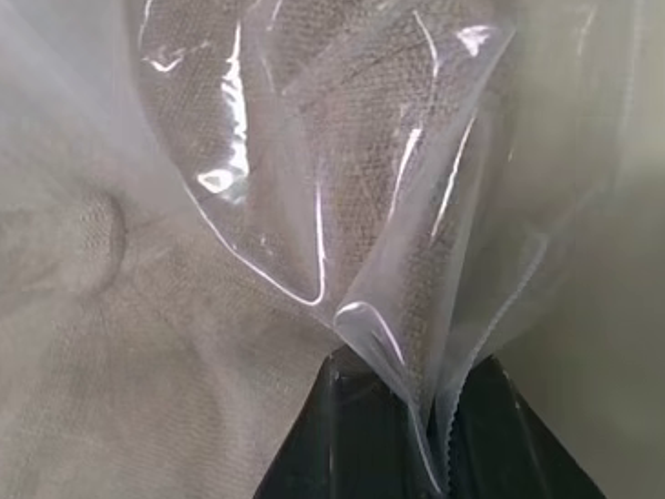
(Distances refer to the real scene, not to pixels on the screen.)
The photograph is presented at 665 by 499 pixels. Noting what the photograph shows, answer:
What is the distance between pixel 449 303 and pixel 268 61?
42mm

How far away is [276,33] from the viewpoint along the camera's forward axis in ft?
0.32

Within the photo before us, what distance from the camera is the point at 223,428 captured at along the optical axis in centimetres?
10.7

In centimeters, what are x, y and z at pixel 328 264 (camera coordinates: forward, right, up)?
(9.1, 0.0, -0.2)

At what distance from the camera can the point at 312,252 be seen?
9.4cm

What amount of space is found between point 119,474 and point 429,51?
81 millimetres

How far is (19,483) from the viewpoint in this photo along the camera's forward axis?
12.9 cm

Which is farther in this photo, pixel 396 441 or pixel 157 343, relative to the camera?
pixel 157 343

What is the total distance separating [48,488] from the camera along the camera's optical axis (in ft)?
0.41

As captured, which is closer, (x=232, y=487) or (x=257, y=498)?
(x=257, y=498)

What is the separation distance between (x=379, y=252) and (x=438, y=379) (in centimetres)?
1.6

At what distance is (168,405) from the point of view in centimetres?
11.5

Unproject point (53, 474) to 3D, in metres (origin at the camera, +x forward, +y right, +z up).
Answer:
(0.125, -0.050, -0.040)

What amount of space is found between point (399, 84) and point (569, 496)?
0.168ft

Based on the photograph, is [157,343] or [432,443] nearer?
[432,443]

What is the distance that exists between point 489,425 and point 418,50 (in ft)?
0.15

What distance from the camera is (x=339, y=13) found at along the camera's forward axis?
0.10 meters

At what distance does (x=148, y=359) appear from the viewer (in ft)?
0.40

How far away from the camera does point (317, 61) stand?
0.313ft

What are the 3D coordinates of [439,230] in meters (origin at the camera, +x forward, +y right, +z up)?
(0.080, 0.012, 0.002)

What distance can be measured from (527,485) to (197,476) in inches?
2.25
